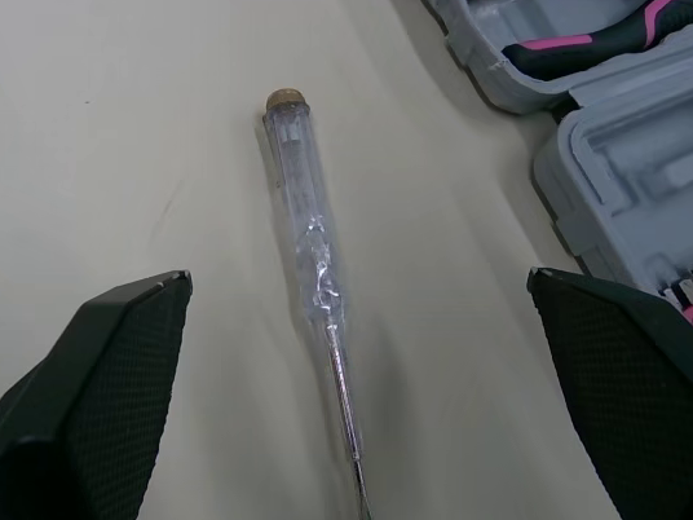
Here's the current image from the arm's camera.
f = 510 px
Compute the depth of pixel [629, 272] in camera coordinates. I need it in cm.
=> 14.4cm
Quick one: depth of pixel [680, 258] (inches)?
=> 6.1in
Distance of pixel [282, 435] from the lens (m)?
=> 0.128m
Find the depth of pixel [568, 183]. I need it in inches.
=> 6.0in
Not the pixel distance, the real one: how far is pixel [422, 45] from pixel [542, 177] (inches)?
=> 2.3in
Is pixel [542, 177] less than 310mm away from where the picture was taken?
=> Yep
